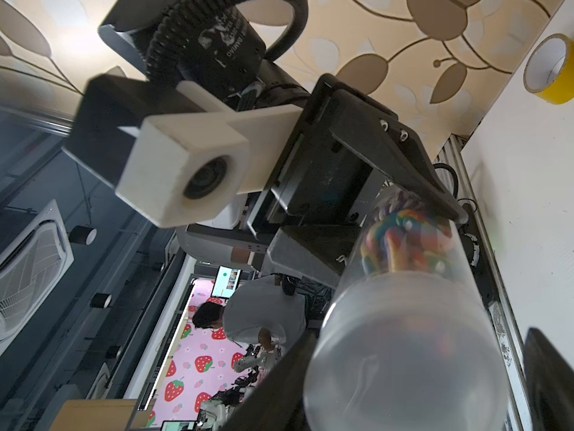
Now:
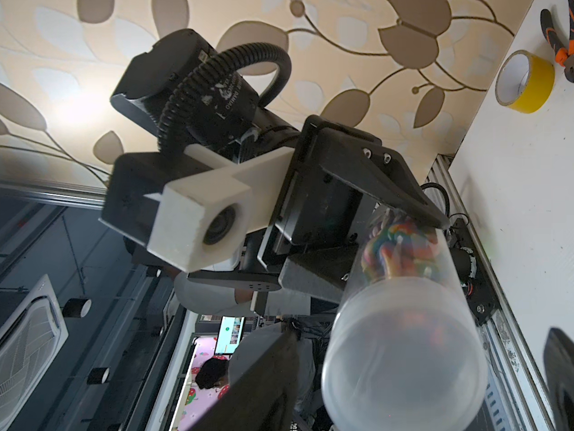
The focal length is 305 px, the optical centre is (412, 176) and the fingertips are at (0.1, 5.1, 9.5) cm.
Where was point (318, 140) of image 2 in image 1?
[330, 103]
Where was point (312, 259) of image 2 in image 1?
[307, 233]
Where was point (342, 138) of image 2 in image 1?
[358, 103]
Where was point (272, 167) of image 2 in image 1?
[275, 124]
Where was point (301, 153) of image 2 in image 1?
[310, 114]
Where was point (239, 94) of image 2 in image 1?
[243, 41]
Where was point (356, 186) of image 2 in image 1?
[367, 159]
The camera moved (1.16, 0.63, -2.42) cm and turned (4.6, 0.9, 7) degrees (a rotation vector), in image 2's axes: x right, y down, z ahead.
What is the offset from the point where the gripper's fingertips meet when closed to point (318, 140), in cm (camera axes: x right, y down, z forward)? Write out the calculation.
Match in image 1: (330, 103)
Lens distortion: small
Without the rotation = (330, 103) rotated by (-4.6, -0.9, -7) degrees = (319, 139)
Shift in x = 319 - 318 = 1 px, too small to triangulate
Estimated depth ≈ 17.8 cm
Right of the camera ≈ -5.6 cm
Down from the camera ≈ -1.9 cm
Offset = (right, down, depth) - fingertips = (-5.6, -1.9, 17.8) - (0.1, 5.1, 9.5) = (-5.7, -7.0, 8.3) cm
Would the fingertips close on that exact spot? no
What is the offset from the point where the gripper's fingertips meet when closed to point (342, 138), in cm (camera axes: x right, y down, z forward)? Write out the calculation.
Match in image 1: (358, 103)
Lens distortion: small, but non-square pixels can throw off triangulation
Estimated depth ≈ 17.6 cm
Right of the camera = (x - centre x) × depth / focal length = (342 - 412) × 17.6 / 305 = -4.0 cm
Down from the camera = (y - centre y) × depth / focal length = (138 - 176) × 17.6 / 305 = -2.2 cm
Offset = (right, down, depth) - fingertips = (-4.0, -2.2, 17.6) - (0.1, 5.1, 9.5) = (-4.1, -7.3, 8.1) cm
Would the fingertips close on that exact spot? no
